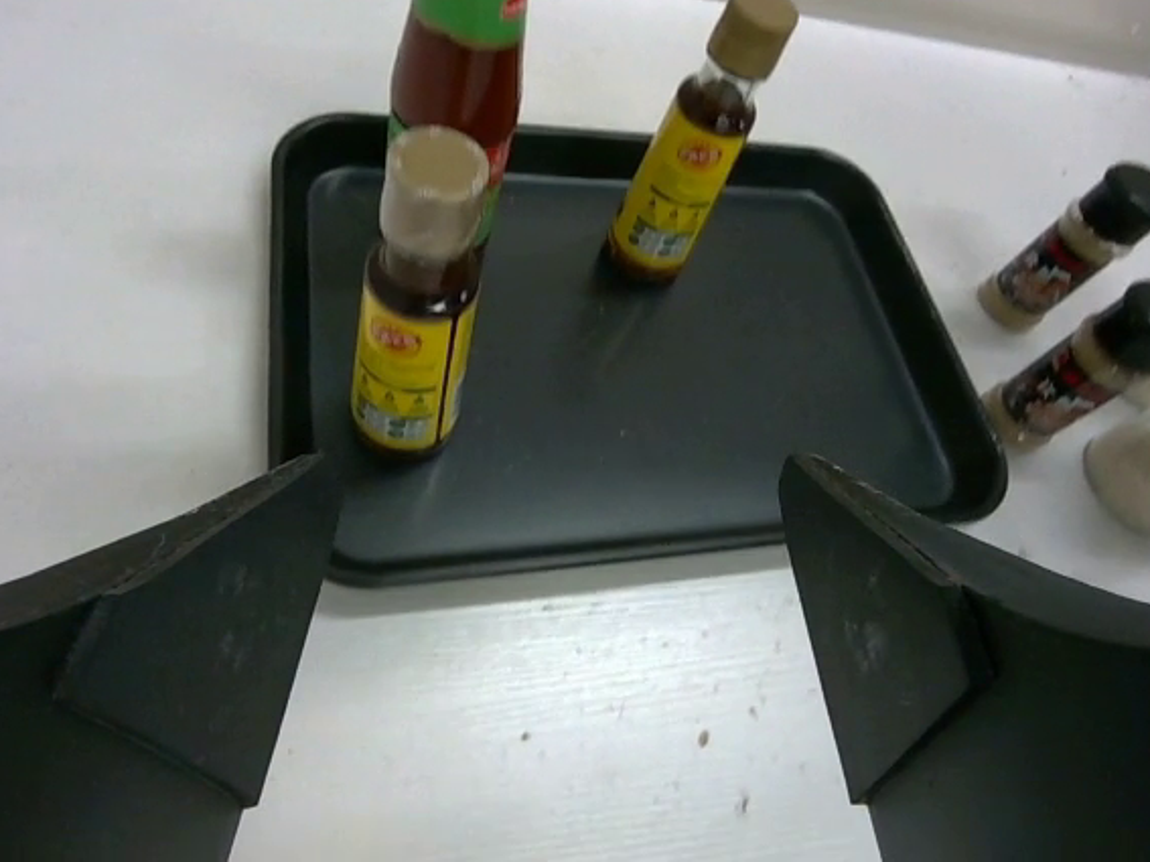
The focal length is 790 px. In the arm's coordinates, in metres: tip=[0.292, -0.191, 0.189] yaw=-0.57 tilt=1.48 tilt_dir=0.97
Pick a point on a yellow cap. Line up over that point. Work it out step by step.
Yellow cap: pixel (755, 25)
Where the gripper would land: (432, 689)
Offset right in the image ≈ 0.079 m
Offset up in the image ≈ 0.209 m
Image right, in the arm's axes = (cos(yaw), sin(yaw)) = (cos(-0.57), sin(-0.57)) = (0.842, -0.540)
Image up, in the arm's axes = (-sin(yaw), cos(yaw)) = (0.540, 0.842)
Move = offset right * image right + offset up * image up = 0.079 * (0.842, -0.540) + 0.209 * (0.540, 0.842) = (0.179, 0.133) m
Target = tip + move = (0.292, -0.191) + (0.179, 0.133) = (0.471, -0.058) m
Distance to move = sqrt(0.179^2 + 0.133^2) = 0.223 m
Lined up to begin with (within 0.02 m)? 0.223 >= 0.02, so no
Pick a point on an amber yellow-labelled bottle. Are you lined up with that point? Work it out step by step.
Amber yellow-labelled bottle: pixel (698, 142)
Where the gripper would land: (432, 689)
Offset right in the image ≈ 0.079 m
Offset up in the image ≈ 0.206 m
Image right, in the arm's axes = (cos(yaw), sin(yaw)) = (cos(-0.57), sin(-0.57)) = (0.842, -0.540)
Image up, in the arm's axes = (-sin(yaw), cos(yaw)) = (0.540, 0.842)
Move = offset right * image right + offset up * image up = 0.079 * (0.842, -0.540) + 0.206 * (0.540, 0.842) = (0.178, 0.131) m
Target = tip + move = (0.292, -0.191) + (0.178, 0.131) = (0.470, -0.060) m
Distance to move = sqrt(0.178^2 + 0.131^2) = 0.221 m
Lined up (within 0.02 m)? 0.221 >= 0.02, so no
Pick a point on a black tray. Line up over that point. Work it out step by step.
Black tray: pixel (633, 416)
Where the gripper would land: (432, 689)
Offset right in the image ≈ 0.081 m
Offset up in the image ≈ 0.126 m
Image right, in the arm's axes = (cos(yaw), sin(yaw)) = (cos(-0.57), sin(-0.57)) = (0.842, -0.540)
Image up, in the arm's axes = (-sin(yaw), cos(yaw)) = (0.540, 0.842)
Move = offset right * image right + offset up * image up = 0.081 * (0.842, -0.540) + 0.126 * (0.540, 0.842) = (0.136, 0.062) m
Target = tip + move = (0.292, -0.191) + (0.136, 0.062) = (0.428, -0.129) m
Distance to move = sqrt(0.136^2 + 0.062^2) = 0.149 m
Lined up to begin with (within 0.02 m)? 0.149 >= 0.02, so no
